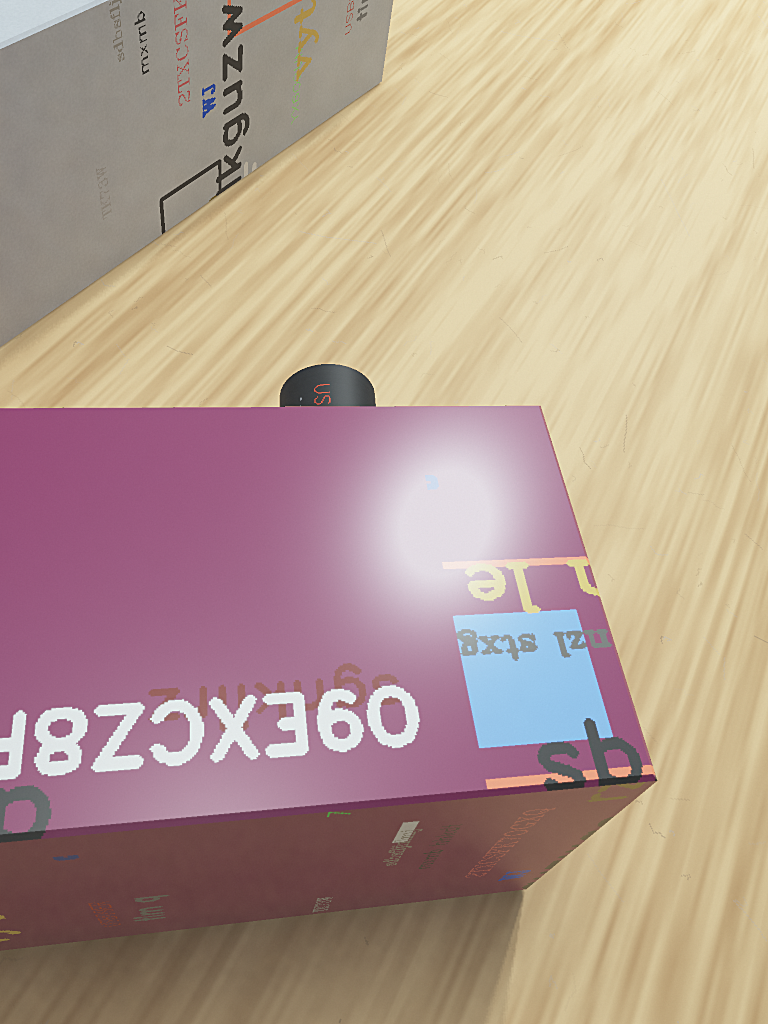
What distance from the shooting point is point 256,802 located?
0.379 feet

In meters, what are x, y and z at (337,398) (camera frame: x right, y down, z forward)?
(-0.012, -0.029, 0.221)

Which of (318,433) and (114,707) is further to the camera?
(318,433)

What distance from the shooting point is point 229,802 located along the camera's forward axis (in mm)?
115

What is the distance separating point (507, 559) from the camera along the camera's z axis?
0.144 m

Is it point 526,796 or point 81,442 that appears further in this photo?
point 81,442

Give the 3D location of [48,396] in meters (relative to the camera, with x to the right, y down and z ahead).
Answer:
(-0.093, -0.032, 0.241)

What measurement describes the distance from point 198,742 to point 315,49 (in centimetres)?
27.0

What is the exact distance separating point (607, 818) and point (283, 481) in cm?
7.7

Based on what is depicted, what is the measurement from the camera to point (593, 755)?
126mm

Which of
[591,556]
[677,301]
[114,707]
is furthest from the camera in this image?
[677,301]

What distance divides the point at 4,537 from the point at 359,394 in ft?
0.365

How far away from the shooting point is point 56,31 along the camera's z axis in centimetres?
20.8

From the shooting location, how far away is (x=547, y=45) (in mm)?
401

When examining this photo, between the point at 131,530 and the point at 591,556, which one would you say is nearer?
the point at 131,530

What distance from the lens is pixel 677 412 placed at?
27.3 cm

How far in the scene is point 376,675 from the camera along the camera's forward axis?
0.422 ft

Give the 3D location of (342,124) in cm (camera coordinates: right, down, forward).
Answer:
(-1.6, -15.1, 34.0)

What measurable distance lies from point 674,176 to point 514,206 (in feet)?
0.254

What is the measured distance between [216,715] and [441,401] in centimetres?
15.8

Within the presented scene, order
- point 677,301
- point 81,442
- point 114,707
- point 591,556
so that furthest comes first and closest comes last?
1. point 677,301
2. point 591,556
3. point 81,442
4. point 114,707

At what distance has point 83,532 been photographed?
0.136 m

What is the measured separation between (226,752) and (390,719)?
0.023 meters
